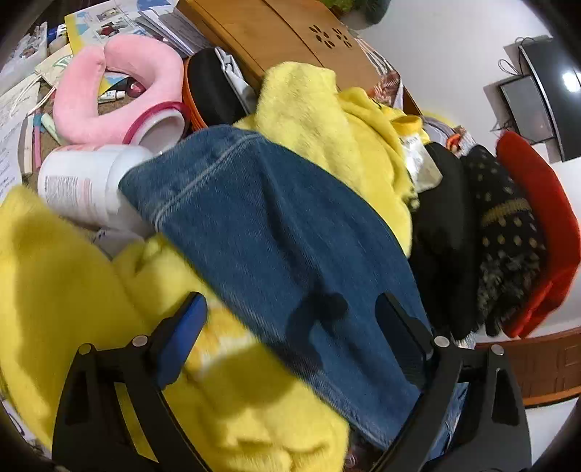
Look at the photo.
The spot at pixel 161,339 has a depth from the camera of 7 centimetres.
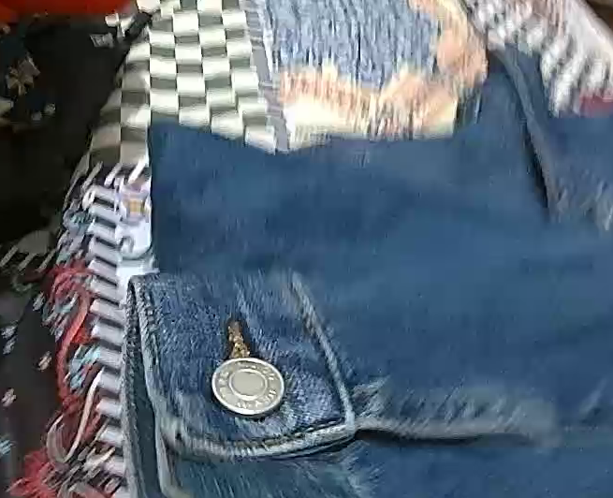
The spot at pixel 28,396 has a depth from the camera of 19 centimetres.
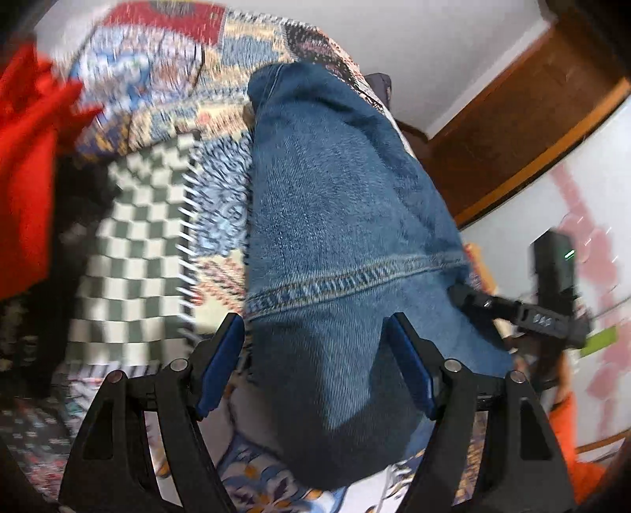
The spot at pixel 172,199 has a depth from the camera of 15 centimetres.
